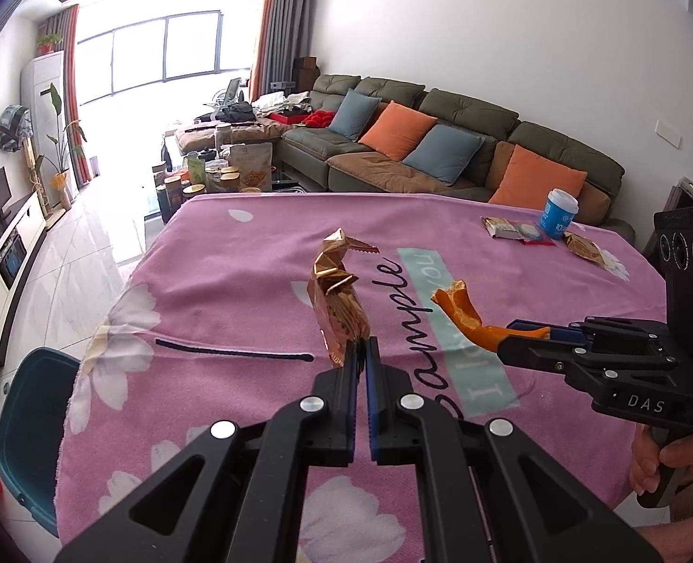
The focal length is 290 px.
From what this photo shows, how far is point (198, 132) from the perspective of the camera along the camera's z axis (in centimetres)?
188.9

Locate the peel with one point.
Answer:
(462,315)

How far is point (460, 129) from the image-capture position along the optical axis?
144.1cm

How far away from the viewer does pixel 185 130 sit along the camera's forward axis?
2.08 metres

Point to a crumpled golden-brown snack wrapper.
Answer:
(338, 289)

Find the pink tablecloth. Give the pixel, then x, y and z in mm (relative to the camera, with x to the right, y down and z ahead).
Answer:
[225,261], at (-115, -19, 256)

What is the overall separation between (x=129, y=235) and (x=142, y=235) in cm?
13.8

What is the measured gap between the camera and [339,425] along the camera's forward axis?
7.4 centimetres

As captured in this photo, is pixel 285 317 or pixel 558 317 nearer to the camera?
pixel 285 317

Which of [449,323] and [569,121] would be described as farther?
[569,121]

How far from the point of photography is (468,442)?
0.216 feet

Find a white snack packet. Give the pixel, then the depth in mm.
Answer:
[508, 228], 356 mm

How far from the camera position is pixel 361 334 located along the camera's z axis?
0.12m

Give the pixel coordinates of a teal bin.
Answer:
[26, 429]

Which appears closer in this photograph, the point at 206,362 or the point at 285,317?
the point at 206,362

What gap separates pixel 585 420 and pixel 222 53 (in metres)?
5.38

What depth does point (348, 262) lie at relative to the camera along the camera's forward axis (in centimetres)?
27.8

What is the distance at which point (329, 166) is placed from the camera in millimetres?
1665

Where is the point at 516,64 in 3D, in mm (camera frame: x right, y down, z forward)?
(1049, -1357, 1171)

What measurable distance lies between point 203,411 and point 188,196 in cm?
93.2

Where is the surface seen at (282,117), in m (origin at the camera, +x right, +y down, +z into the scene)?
(-0.593, -1.478, 2.258)

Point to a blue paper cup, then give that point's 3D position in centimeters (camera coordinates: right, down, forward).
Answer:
(558, 215), at (34.0, -10.5, 36.3)

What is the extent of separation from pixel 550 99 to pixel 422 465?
192.9 cm
